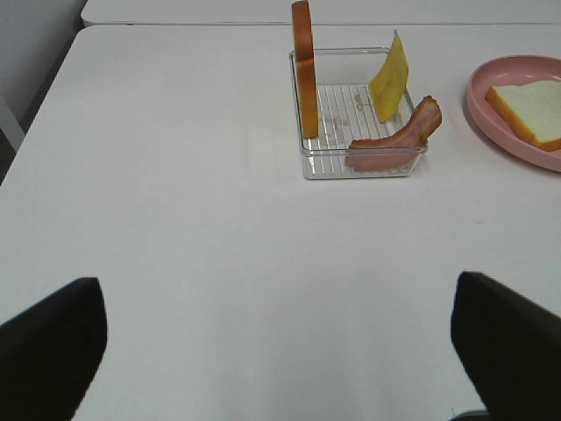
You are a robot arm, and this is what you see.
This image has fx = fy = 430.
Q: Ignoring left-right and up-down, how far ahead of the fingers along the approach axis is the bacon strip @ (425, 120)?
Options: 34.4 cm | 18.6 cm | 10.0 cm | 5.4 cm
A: 34.4 cm
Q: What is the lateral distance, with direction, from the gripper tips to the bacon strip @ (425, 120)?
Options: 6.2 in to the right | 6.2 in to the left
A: 6.2 in to the right
